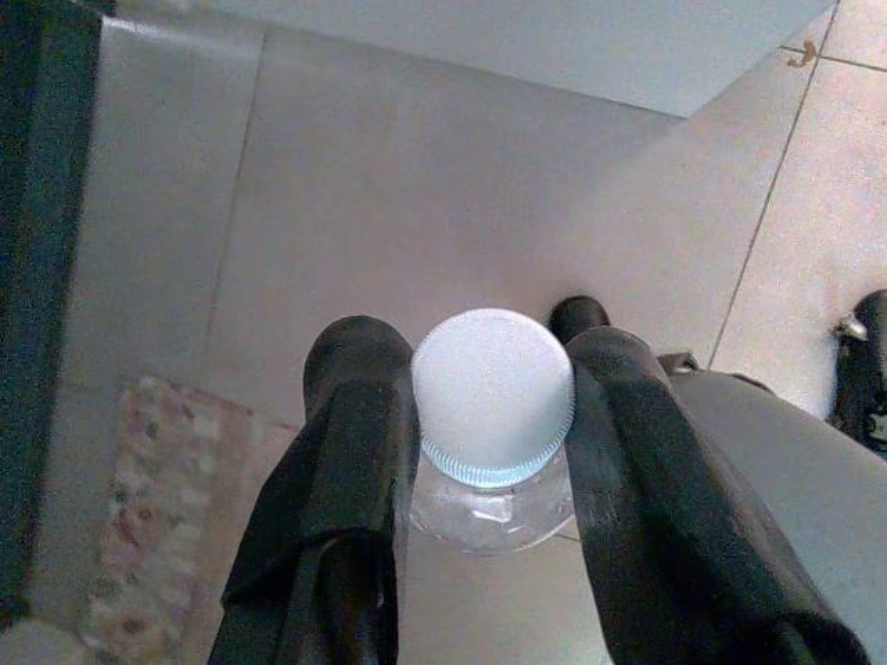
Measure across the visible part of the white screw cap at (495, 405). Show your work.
Actual span ≈ 2.9 cm
Endpoints: (485, 310), (504, 486)
Span in the image = sqrt((504 - 485)^2 + (486 - 310)^2) = 177 px
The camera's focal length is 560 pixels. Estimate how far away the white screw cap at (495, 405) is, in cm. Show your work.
Depth = focal length * actual span / span in the image = 560 * 2.9 / 177 = 9.2 cm
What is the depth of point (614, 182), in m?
0.595
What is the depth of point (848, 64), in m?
0.568
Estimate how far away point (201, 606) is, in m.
0.733
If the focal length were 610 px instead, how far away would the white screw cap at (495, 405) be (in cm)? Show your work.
Depth = focal length * actual span / span in the image = 610 * 2.9 / 177 = 10.0 cm
